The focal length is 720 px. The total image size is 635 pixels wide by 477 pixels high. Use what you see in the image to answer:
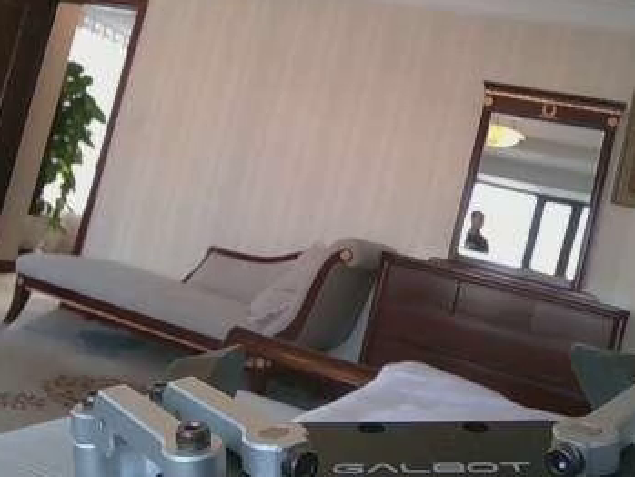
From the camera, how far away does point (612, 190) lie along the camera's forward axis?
11.463 feet

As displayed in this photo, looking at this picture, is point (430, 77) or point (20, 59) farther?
point (20, 59)

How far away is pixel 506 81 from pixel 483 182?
22.43 inches

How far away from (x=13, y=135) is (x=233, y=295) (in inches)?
82.54

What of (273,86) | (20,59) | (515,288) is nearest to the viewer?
(515,288)

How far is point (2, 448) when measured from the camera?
1.244 m

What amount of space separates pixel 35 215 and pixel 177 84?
5.544 feet

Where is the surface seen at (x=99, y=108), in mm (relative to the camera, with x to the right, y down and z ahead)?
(-1495, -902, 5000)

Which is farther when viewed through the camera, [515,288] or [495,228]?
[495,228]

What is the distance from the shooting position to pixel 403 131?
3933mm

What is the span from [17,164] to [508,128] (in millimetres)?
3408

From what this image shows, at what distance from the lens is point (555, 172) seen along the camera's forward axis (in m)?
3.575

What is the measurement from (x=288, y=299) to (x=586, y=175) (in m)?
1.608

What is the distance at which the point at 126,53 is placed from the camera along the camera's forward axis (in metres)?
4.706

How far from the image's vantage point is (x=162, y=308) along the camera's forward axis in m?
3.628

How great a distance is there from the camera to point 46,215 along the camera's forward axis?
211.96 inches

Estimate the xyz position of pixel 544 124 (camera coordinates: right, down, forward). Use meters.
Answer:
(1.173, -0.589, 3.605)

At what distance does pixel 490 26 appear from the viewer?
378.9 centimetres

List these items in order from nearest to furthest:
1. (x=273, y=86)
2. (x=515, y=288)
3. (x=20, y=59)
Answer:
(x=515, y=288), (x=273, y=86), (x=20, y=59)

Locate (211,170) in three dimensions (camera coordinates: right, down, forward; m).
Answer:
(-0.631, -0.417, 4.364)

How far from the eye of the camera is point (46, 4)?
16.182 ft

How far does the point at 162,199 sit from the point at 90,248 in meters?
0.595
